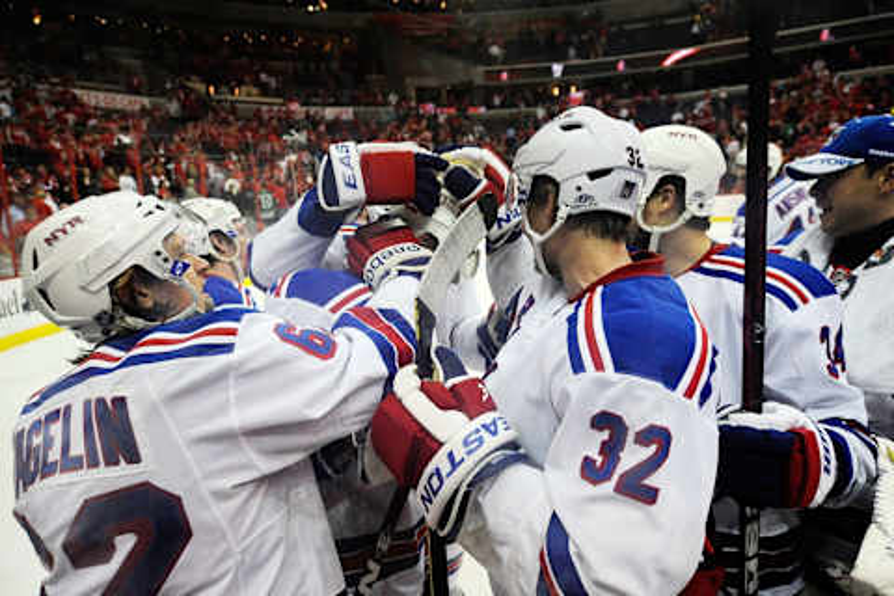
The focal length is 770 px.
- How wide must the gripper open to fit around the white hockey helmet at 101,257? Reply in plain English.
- The width of the white hockey helmet at 101,257 is 21.7 centimeters.
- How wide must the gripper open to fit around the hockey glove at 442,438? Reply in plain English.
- Measured across, the hockey glove at 442,438 comes to 19.0 centimeters.
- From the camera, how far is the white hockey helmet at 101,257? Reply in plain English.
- By my estimate, the white hockey helmet at 101,257 is 119.3 centimeters from the camera.
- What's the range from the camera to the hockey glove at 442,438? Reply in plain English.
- The distance between the lens and the hockey glove at 442,438 is 107.5 centimeters.
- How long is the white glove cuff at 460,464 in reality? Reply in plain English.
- The overall length of the white glove cuff at 460,464 works out to 16.9 centimeters.
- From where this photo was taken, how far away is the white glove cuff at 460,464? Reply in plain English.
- Looking through the camera, the white glove cuff at 460,464 is about 105.0 centimeters away.
